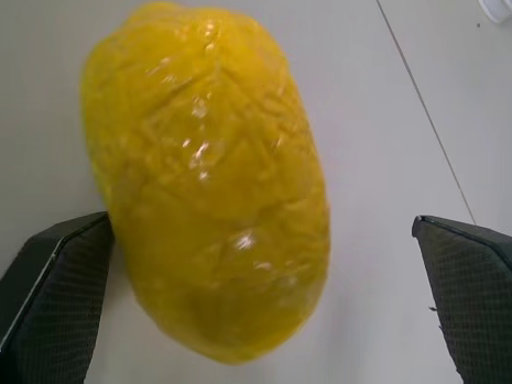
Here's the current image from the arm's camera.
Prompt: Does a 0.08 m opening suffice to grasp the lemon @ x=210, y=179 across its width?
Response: yep

